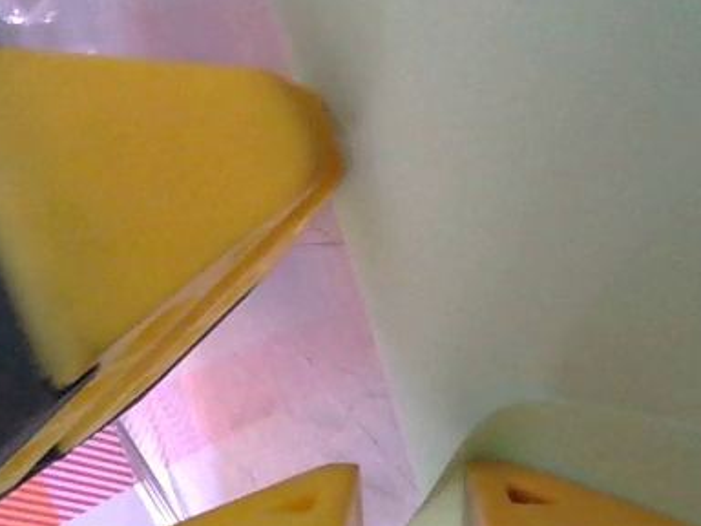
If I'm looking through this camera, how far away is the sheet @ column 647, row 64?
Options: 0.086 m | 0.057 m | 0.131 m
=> 0.057 m
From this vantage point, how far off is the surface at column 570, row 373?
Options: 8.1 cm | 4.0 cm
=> 8.1 cm
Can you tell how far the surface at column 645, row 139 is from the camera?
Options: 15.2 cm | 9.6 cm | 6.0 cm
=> 6.0 cm
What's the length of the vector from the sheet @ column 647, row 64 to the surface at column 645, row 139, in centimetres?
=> 0.7 cm.
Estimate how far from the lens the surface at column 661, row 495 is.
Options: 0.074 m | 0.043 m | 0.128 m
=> 0.074 m
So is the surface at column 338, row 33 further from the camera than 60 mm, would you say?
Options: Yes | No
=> Yes
